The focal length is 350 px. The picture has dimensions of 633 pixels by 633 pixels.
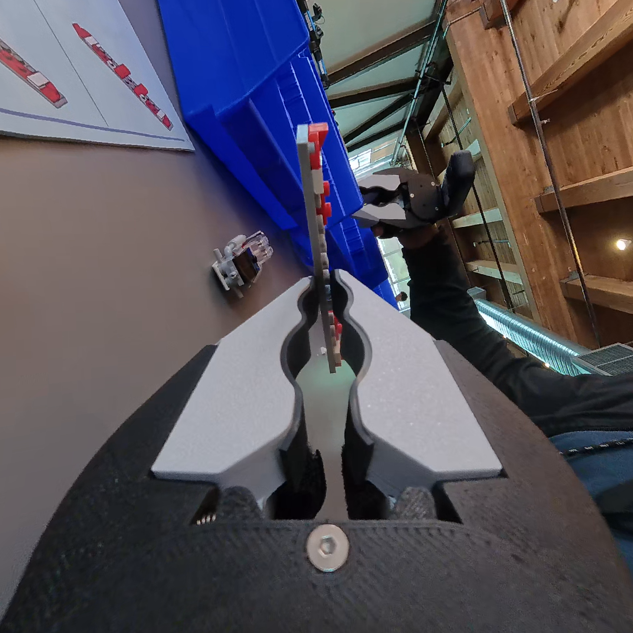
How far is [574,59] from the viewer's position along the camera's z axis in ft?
10.03

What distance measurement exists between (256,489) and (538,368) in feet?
1.79

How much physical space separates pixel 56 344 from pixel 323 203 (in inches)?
3.61

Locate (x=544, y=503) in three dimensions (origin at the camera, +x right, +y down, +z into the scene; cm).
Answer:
(3.9, 3.2, 5.9)

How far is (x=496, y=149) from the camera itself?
4.56 meters

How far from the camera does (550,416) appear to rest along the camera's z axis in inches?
16.30

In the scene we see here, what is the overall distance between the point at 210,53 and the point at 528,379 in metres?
0.52

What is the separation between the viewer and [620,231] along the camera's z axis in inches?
144.86

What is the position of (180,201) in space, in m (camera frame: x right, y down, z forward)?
(-0.079, -0.067, 0.206)

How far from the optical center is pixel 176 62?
26.3 centimetres

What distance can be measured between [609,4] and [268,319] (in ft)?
14.99

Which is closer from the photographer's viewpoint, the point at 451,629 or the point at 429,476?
the point at 451,629

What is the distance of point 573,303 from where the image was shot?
4781 millimetres

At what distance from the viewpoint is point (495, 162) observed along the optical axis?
4582 mm

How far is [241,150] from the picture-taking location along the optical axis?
28.2 centimetres

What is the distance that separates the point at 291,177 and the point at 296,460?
0.28 meters

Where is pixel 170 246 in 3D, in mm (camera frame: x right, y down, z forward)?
(-73, -35, 179)

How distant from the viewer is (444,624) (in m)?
0.04
